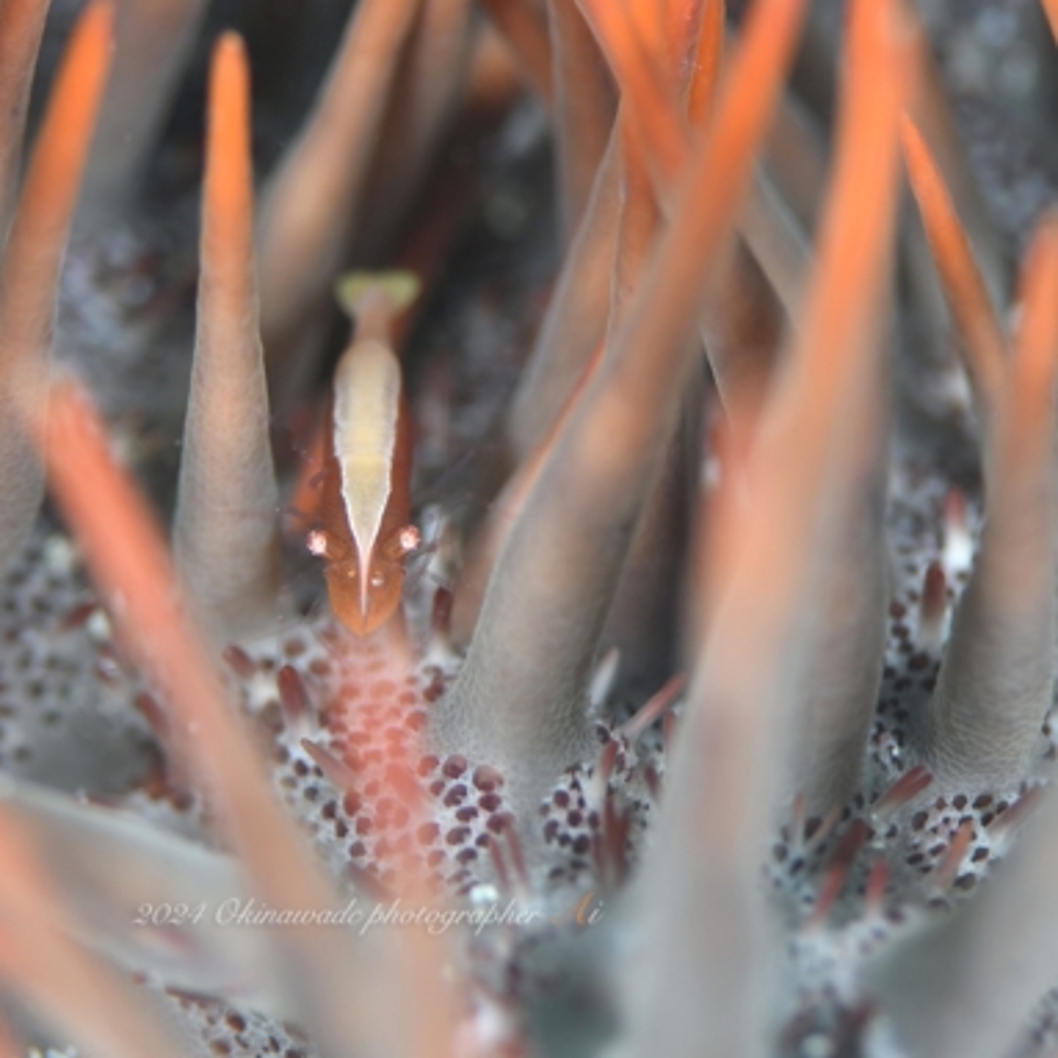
<question>Tell me how wide the tiny shrimp at (368, 462) is.</question>
<answer>~4 millimetres</answer>
<question>Find the depth of the tiny shrimp at (368, 462).</question>
<answer>~93 millimetres</answer>
